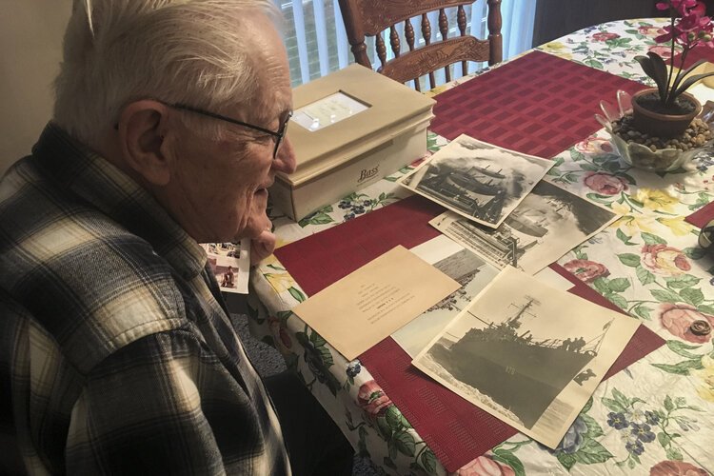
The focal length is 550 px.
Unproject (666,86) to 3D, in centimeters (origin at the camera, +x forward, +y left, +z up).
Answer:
(101, -57, 28)

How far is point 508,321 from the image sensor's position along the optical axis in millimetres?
784

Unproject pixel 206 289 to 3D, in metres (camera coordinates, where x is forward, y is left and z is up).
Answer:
(0.73, 0.20, -0.07)

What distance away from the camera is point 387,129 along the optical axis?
1.05m

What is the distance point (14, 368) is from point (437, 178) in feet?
2.50

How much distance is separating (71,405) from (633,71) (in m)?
1.39

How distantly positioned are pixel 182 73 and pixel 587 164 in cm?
83

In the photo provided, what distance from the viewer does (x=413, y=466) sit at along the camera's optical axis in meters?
0.65

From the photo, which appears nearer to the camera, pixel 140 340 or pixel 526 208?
pixel 140 340

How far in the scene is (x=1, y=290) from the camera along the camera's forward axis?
21.5 inches

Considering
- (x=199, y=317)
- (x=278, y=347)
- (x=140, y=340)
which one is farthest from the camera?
(x=278, y=347)

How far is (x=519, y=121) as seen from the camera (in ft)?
4.05

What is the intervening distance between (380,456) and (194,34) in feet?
1.81

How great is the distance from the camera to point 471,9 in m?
2.51

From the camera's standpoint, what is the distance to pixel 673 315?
78cm

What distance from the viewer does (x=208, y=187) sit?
26.0 inches

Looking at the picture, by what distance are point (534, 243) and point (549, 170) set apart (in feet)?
0.75

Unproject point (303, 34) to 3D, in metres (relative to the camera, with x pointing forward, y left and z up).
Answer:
(2.06, 0.20, 0.76)

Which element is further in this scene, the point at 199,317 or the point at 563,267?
the point at 563,267

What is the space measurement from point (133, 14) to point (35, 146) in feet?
0.70

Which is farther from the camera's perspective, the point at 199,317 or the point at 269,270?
the point at 269,270

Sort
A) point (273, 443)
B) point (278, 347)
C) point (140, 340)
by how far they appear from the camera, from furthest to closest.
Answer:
point (278, 347), point (273, 443), point (140, 340)

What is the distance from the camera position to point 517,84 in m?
1.38
